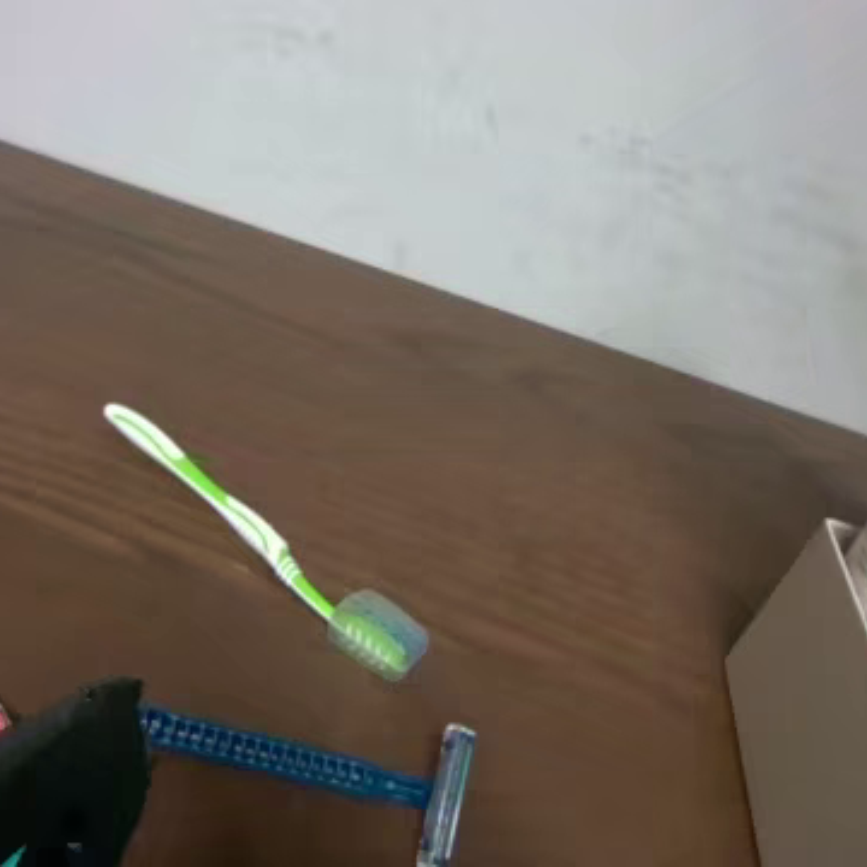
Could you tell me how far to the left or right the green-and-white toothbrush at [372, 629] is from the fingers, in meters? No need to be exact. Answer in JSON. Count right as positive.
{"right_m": -0.05}
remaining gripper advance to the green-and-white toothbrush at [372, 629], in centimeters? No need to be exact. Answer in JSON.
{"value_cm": 16}
